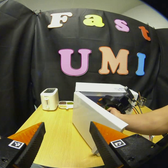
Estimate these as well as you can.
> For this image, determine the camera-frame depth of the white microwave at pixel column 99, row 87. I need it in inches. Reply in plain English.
The white microwave at pixel column 99, row 87 sits 22.4 inches from the camera.
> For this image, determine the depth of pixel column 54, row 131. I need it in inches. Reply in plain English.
Pixel column 54, row 131 sits 15.2 inches from the camera.
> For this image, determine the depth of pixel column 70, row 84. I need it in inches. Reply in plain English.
Pixel column 70, row 84 sits 33.7 inches from the camera.
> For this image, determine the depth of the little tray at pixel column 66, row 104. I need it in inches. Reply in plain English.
The little tray at pixel column 66, row 104 sits 27.6 inches from the camera.
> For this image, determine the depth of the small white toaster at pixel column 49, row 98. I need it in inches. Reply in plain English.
The small white toaster at pixel column 49, row 98 sits 23.1 inches from the camera.
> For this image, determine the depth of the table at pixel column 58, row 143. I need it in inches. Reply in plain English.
The table at pixel column 58, row 143 sits 11.9 inches from the camera.
